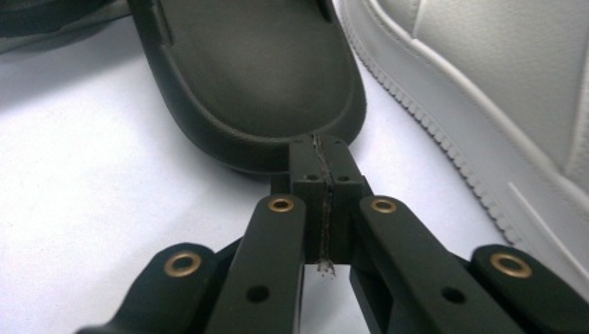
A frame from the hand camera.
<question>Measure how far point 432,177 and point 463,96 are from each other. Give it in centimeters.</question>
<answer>approx. 3.8 centimeters</answer>
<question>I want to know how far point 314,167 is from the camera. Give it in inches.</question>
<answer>approx. 3.4 inches</answer>
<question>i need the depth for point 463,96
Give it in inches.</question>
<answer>approx. 4.8 inches</answer>
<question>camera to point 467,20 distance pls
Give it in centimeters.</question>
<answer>approx. 11.8 centimeters</answer>
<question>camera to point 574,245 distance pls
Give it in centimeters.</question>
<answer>approx. 9.7 centimeters</answer>
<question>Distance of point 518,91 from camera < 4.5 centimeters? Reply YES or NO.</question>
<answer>NO</answer>
